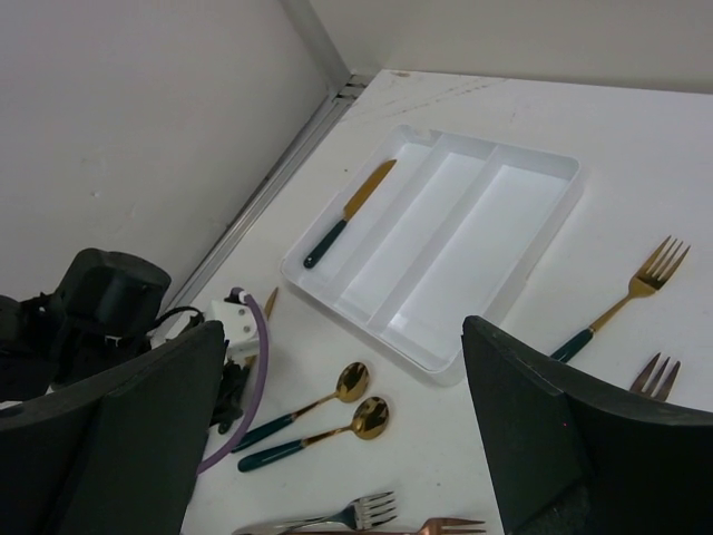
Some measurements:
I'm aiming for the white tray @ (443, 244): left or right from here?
right
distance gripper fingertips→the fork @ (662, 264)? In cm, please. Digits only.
36.4
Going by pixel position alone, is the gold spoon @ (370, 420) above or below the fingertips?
below
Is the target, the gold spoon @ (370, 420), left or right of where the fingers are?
right
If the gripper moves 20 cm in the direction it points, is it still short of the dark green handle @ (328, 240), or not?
yep
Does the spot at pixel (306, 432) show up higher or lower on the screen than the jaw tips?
lower
